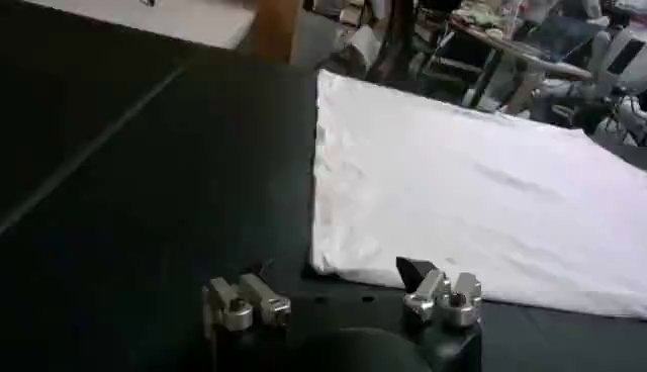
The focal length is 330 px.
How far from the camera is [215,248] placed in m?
0.261

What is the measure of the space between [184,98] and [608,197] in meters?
0.620

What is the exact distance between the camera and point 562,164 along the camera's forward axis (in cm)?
54.7

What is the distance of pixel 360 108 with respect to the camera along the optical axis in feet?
1.790

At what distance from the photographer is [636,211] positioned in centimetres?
46.4

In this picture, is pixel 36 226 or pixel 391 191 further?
pixel 391 191

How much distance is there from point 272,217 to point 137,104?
24.6 cm

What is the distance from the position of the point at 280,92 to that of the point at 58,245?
37.4cm

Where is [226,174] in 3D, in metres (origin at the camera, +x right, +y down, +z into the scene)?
(-0.096, -0.012, 0.340)

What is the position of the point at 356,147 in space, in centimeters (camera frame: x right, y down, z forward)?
(4.7, -5.2, 44.4)

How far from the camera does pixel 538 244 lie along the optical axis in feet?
1.170

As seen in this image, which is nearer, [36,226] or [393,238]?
[36,226]

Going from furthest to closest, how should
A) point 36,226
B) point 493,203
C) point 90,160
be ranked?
point 493,203 > point 90,160 > point 36,226

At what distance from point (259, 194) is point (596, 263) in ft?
1.187

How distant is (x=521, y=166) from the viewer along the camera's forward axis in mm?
507

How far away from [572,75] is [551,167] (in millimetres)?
1561

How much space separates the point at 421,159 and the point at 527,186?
0.498 ft

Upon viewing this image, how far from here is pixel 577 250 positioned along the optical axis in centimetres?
36.3

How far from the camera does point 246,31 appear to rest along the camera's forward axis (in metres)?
0.931

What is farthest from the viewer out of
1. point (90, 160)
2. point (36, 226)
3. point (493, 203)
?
point (493, 203)

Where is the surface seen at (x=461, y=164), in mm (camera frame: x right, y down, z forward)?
(197, -31, 467)

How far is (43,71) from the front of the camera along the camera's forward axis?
420 mm

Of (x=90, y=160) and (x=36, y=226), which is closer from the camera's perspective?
(x=36, y=226)
